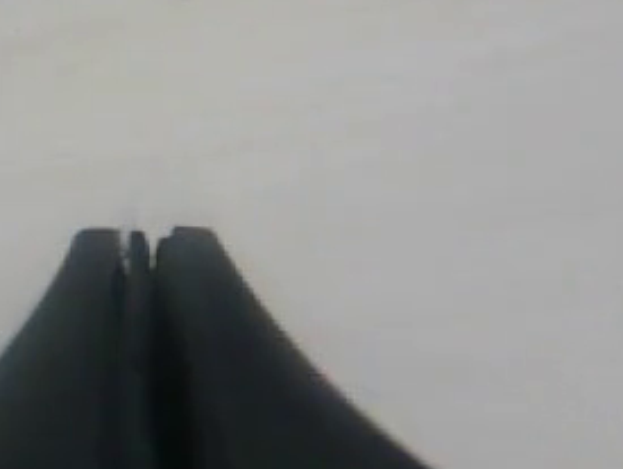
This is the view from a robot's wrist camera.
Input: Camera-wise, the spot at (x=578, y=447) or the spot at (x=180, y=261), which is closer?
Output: spot at (x=180, y=261)
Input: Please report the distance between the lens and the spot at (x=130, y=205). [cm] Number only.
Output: 47.2
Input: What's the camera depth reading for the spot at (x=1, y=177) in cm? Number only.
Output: 50.1
